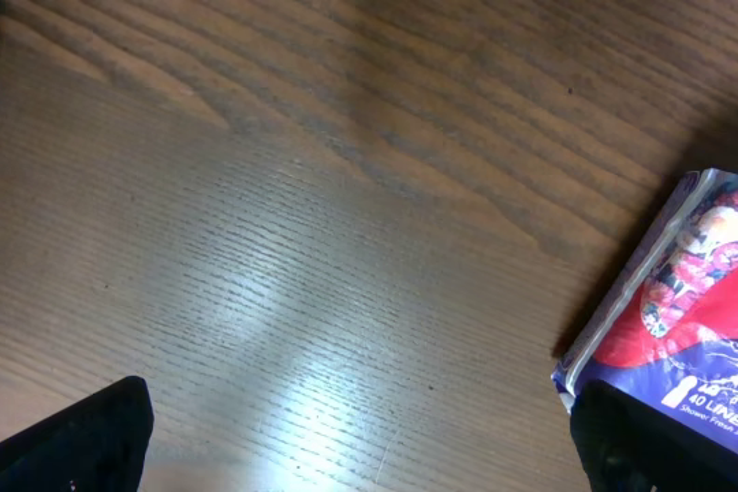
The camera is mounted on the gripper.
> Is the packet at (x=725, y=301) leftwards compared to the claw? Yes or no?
No
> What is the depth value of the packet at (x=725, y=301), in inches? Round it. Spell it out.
Seven inches
